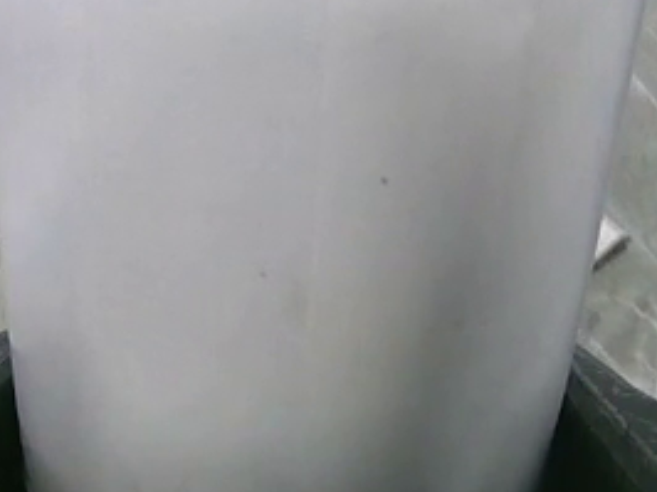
Question: I need to know: is the spot at pixel (581,364) nearer the camera than the spot at pixel (314,359) is?
A: Yes
B: No
Answer: B

Question: Estimate depth: the spot at pixel (70,250).
A: 14.1 cm
B: 24.1 cm
C: 4.8 cm
D: 8.2 cm
Answer: D

Question: Find out if the spot at pixel (223,278) is farther than 10 cm from the camera
A: No
B: Yes
Answer: A

Question: Quick check: how far is the spot at pixel (65,416) from the spot at pixel (223,278)?
A: 1.4 cm
B: 2.6 cm
Answer: B

Question: How far away from the viewer does the spot at pixel (65,416) sit?
A: 9.1 cm
B: 17.1 cm
Answer: A

Question: From where this photo was taken, how far away is the spot at pixel (495,307)?
A: 13.2 cm
B: 8.2 cm
C: 5.1 cm
Answer: B

Question: Using depth, how far is the spot at pixel (465,468) from the spot at pixel (70,250)?
A: 7.5 cm
B: 4.1 cm
Answer: B

Question: I want to know how far the spot at pixel (495,307) is from the spot at pixel (581,364).
A: 8.6 cm
B: 18.4 cm
C: 4.0 cm
Answer: C

